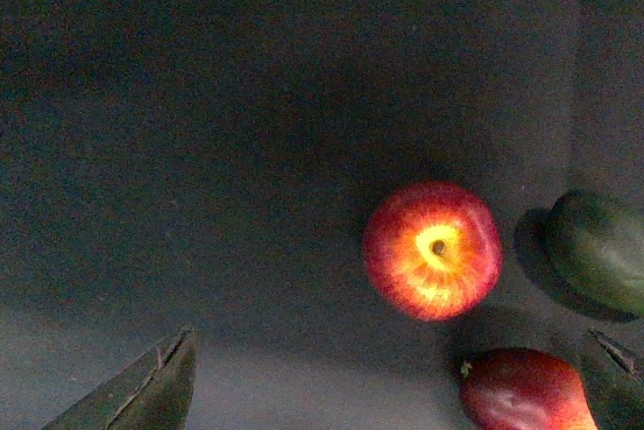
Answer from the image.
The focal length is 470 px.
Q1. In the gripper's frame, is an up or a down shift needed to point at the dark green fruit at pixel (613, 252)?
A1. down

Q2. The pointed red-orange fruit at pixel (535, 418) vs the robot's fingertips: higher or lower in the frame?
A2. lower

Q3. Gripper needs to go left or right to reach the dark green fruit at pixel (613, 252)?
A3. right

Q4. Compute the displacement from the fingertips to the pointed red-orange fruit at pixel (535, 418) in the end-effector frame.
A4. right by 9.2 cm, down by 13.7 cm and forward by 9.0 cm

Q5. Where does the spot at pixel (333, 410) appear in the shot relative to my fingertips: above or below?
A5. below

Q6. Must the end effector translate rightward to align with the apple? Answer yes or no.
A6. yes

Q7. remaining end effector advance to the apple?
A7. 14.4 cm

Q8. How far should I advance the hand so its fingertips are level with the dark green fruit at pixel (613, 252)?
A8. 16.0 cm

